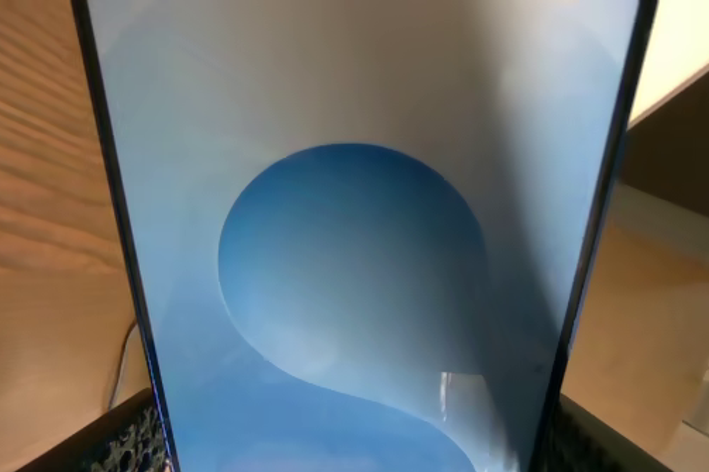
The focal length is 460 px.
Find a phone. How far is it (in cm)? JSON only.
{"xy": [361, 147], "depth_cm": 6.8}
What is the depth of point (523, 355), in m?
0.08
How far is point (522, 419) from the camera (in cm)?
8.4
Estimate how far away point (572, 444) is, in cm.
7.7
